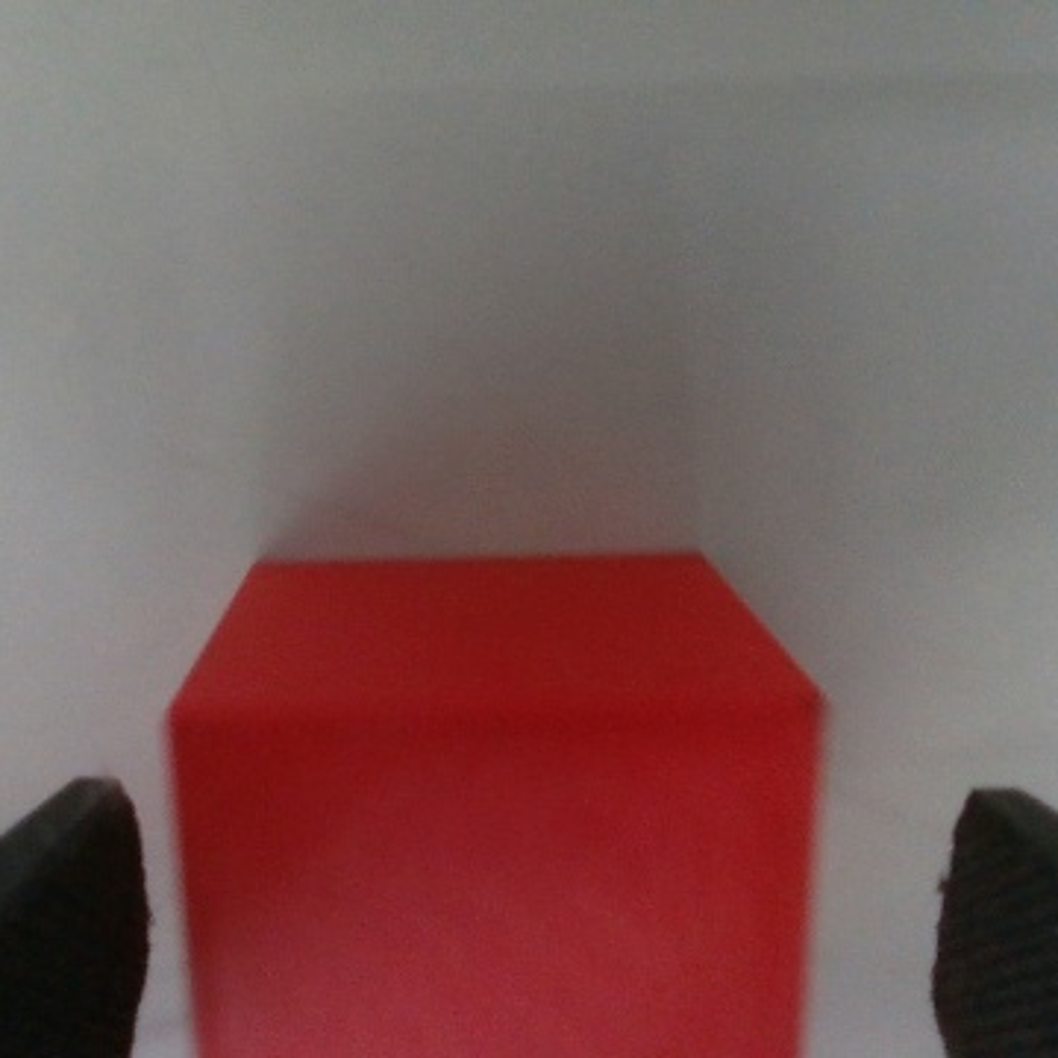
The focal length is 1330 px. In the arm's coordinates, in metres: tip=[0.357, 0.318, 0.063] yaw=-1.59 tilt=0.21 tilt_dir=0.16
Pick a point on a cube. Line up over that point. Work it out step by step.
Cube: pixel (539, 833)
Going straight down, the gripper lands at: (542, 880)
Gap right in the picture ≈ -0.001 m
Gap up in the picture ≈ 0.007 m
Picture right, in the arm's axes = (cos(yaw), sin(yaw)) = (cos(-1.59), sin(-1.59)) = (-0.019, -1.000)
Picture up, in the arm's axes = (-sin(yaw), cos(yaw)) = (1.000, -0.019)
Move = gap right * picture right + gap up * picture up = -0.001 * (-0.019, -1.000) + 0.007 * (1.000, -0.019) = (0.007, 0.001) m
Target = tip + move = (0.357, 0.318) + (0.007, 0.001) = (0.364, 0.319) m
Length of the move = sqrt(0.007^2 + 0.001^2) = 0.007 m
Already lined up (within 0.02 m)? 0.007 < 0.02, so yes
